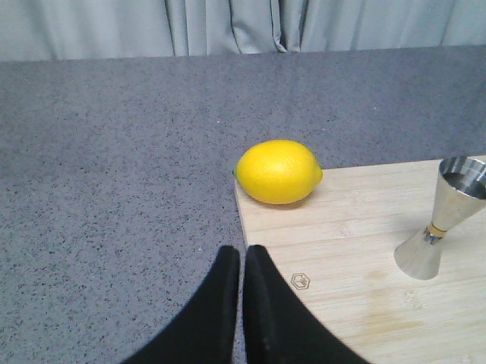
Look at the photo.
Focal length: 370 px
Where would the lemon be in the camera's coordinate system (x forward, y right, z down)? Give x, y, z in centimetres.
(36.5, 3.3, 0.6)
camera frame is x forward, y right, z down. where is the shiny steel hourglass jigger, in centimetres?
(27.8, 15.9, 2.4)
